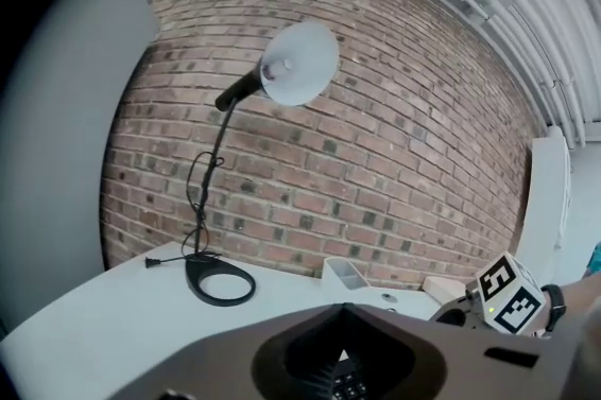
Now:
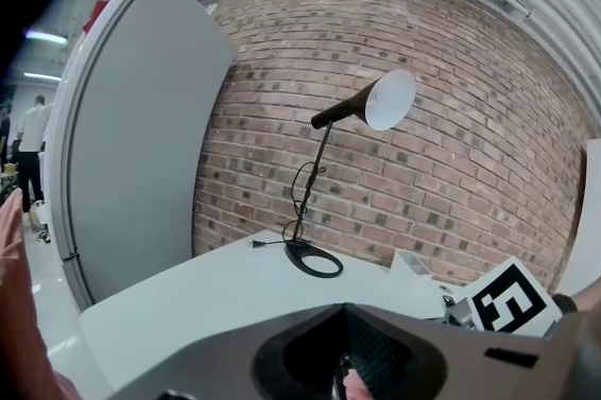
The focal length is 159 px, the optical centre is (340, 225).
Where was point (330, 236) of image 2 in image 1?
[246, 245]
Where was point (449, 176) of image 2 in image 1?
[386, 169]
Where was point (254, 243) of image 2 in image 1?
[147, 262]
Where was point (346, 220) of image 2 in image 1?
[264, 224]
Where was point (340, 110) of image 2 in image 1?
[245, 86]
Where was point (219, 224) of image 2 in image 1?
[127, 236]
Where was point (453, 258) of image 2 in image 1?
[396, 260]
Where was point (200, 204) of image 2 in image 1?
[108, 212]
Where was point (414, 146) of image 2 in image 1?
[345, 134]
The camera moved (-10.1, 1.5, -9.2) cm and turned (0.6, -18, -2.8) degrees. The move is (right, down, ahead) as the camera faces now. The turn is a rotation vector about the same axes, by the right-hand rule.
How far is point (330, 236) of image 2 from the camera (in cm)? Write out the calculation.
Match in image 1: (246, 245)
Lens distortion: too large to triangulate
Depth by eye ≈ 59.7 cm
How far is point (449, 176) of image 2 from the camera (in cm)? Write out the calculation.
Match in image 1: (386, 169)
Lens distortion: too large to triangulate
Depth by eye ≈ 51.8 cm
